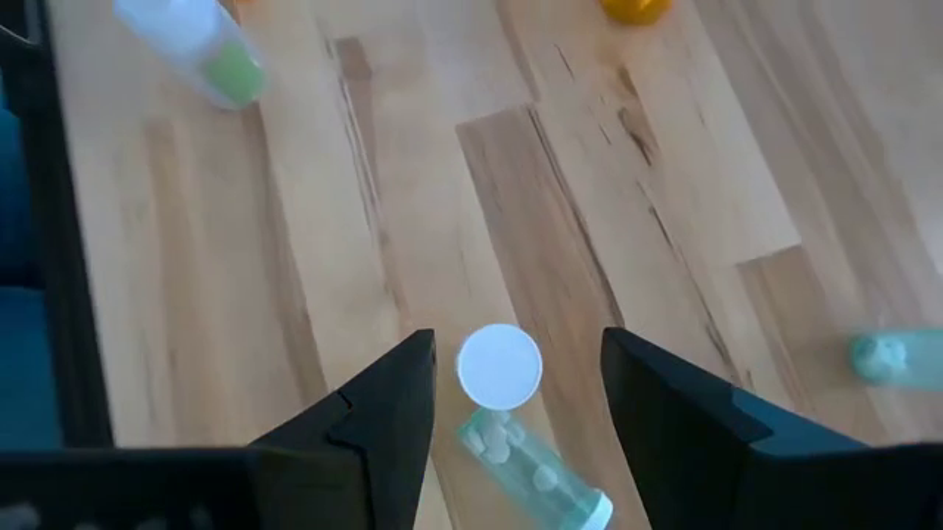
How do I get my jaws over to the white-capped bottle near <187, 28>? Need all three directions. It needs 12.2 cm to the left, 7.8 cm up and 10.6 cm forward.
